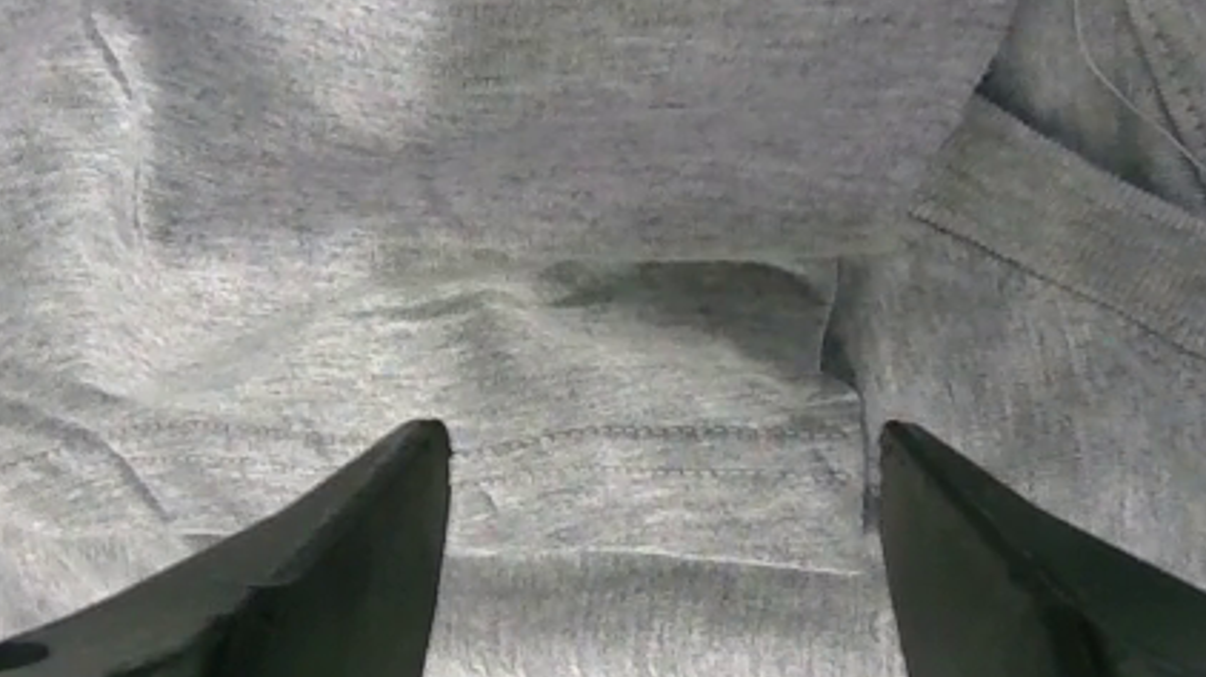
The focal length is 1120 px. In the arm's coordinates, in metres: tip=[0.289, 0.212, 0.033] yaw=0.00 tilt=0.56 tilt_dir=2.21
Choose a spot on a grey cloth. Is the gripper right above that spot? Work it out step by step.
Grey cloth: pixel (304, 32)
Spot straight below the gripper: (699, 387)
Gap right in the picture ≈ -0.051 m
Gap up in the picture ≈ 0.051 m
Picture right, in the arm's axes = (cos(yaw), sin(yaw)) = (cos(0.00), sin(0.00)) = (1.000, 0.000)
Picture up, in the arm's axes = (-sin(yaw), cos(yaw)) = (0.000, 1.000)
Move = gap right * picture right + gap up * picture up = -0.051 * (1.000, 0.000) + 0.051 * (0.000, 1.000) = (-0.051, 0.051) m
Target = tip + move = (0.289, 0.212) + (-0.051, 0.051) = (0.238, 0.263) m
Length of the move = sqrt((-0.051)^2 + 0.051^2) = 0.072 m
Lined up (within 0.02 m)? 0.072 >= 0.02, so no
